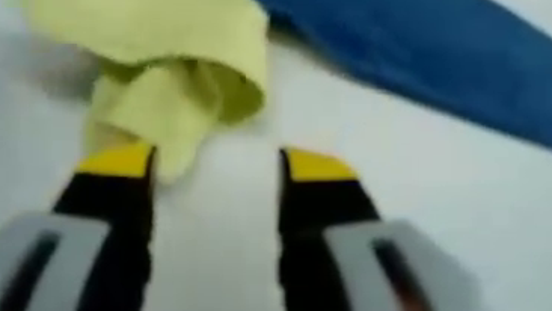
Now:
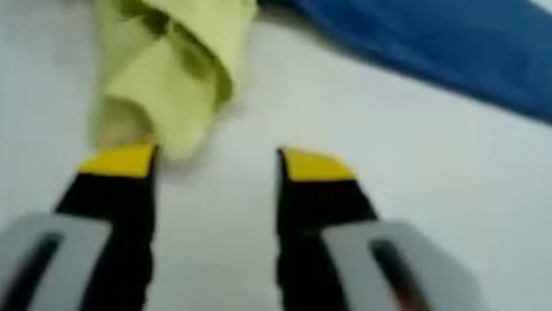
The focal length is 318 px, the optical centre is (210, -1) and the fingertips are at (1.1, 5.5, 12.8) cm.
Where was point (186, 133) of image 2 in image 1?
[181, 149]
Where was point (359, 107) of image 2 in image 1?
[354, 128]
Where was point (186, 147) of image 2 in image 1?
[181, 165]
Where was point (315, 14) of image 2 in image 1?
[312, 34]
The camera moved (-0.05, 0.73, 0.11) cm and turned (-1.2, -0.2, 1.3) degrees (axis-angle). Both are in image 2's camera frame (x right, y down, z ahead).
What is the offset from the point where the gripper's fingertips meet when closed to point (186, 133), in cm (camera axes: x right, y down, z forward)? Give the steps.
In image 1: (181, 149)
Lens distortion: too large to triangulate
Depth by eye: about 13.9 cm
Right of the camera: about -1.1 cm
Down from the camera: about 6.3 cm
Offset = (right, down, depth) - fingertips = (-1.1, 6.3, 13.9) - (1.1, 5.5, 12.8) = (-2.2, 0.8, 1.1) cm
Between the fingers? maybe
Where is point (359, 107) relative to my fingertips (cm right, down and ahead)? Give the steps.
In image 1: (354, 128)
Lens distortion: too large to triangulate
Depth by eye: about 14.4 cm
Right of the camera: about 7.7 cm
Down from the camera: about 5.6 cm
Offset = (right, down, depth) - fingertips = (7.7, 5.6, 14.4) - (1.1, 5.5, 12.8) = (6.6, 0.1, 1.6) cm
Between the fingers? no
